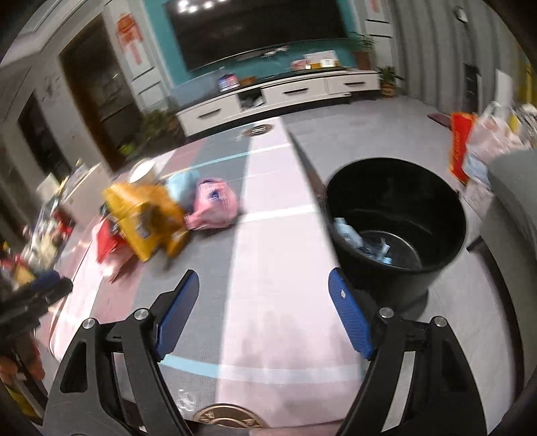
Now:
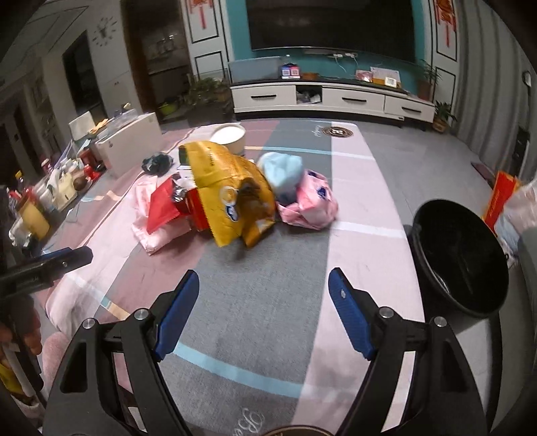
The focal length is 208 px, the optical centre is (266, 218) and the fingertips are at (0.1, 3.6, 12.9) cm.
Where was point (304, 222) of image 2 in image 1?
[209, 224]
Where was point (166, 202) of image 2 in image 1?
[107, 237]
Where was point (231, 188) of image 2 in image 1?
[135, 214]
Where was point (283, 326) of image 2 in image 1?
[199, 316]
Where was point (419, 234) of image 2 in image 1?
[326, 203]
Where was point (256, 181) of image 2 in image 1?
[155, 203]
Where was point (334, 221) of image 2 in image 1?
[240, 215]
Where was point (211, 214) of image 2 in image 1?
[132, 237]
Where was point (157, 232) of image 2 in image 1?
[111, 262]
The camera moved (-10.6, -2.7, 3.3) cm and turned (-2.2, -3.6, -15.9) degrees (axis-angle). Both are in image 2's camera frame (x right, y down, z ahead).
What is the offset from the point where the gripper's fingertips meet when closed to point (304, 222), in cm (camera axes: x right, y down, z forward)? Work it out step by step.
Match in image 1: (209, 224)
Lens distortion: small
Without the rotation = (209, 224) rotated by (2.2, 3.6, 15.9) degrees = (224, 202)
Disparity in x = 224 - 304 = -80 px
Pixels from centre = 224 - 266 = -42 px
Depth = (focal length · move right - pixels from centre · move ahead) / disparity = (208 · (-10.6) - (-42) · 3.3) / (-80) = (-2204.8 - (-138.6)) / (-80) = -2066.2 / (-80) = 25.8 cm
Right of the camera ≈ 4.9 cm
Down from the camera ≈ 0.5 cm
From the fingertips = (right, down, depth) - fingertips = (4.9, 0.5, 25.8) - (0.1, 3.6, 12.9) = (4.8, -3.1, 12.9) cm
Between the fingers? no
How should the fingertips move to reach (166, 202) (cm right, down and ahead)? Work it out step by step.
Match in image 1: (107, 237)
Lens distortion: too large to triangulate
Depth ≈ 22.6 cm
Right of the camera ≈ -11.8 cm
Down from the camera ≈ -1.9 cm
From the fingertips = (right, down, depth) - fingertips = (-11.8, -1.9, 22.6) - (0.1, 3.6, 12.9) = (-11.9, -5.5, 9.7) cm
Between the fingers? no
